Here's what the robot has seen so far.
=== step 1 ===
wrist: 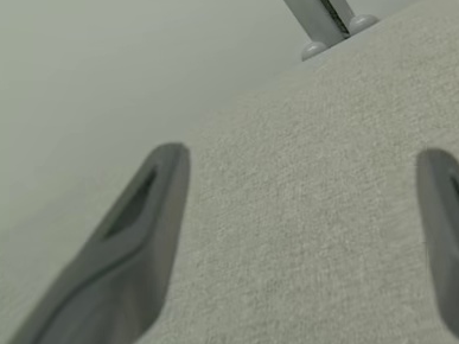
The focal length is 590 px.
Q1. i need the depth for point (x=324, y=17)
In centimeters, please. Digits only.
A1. 70.2

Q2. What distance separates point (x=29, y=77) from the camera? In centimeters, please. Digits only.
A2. 81.9

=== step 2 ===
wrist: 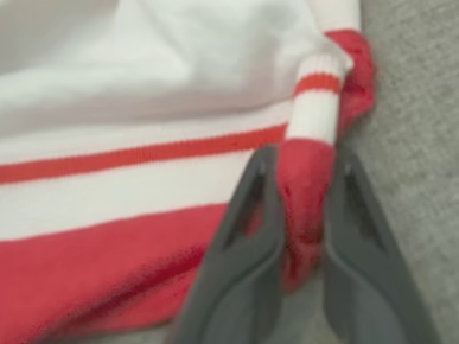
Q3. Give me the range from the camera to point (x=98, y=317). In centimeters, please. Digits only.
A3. 10.1

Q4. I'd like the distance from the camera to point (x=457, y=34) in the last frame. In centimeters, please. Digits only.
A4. 10.0

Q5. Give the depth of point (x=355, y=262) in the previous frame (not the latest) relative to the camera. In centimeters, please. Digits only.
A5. 24.2

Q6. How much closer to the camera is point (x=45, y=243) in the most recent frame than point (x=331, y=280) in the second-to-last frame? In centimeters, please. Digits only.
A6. 13.9

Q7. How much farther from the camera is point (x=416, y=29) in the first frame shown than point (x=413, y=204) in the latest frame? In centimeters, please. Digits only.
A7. 27.1

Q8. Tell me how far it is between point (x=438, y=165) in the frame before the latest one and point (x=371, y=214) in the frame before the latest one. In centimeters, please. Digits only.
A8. 16.3

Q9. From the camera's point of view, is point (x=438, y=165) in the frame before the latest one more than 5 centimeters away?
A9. Yes.

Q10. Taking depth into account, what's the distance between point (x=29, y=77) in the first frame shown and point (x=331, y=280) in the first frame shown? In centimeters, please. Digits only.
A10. 67.6

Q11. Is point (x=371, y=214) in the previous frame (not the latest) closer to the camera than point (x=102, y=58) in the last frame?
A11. No.

